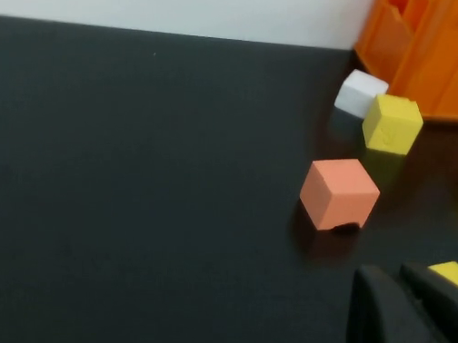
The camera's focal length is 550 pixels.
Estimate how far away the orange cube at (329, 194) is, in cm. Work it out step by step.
Actual span ≈ 5.8 cm
Edges: (300, 196), (379, 191)
Span in the image = √((379 - 300)² + (196 - 191)²) = 79 px
Distance = focal length · actual span / span in the image = 550 · 5.8 / 79 = 40.4 cm
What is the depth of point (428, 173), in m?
0.471
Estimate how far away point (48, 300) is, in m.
0.318
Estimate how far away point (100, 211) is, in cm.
37.7
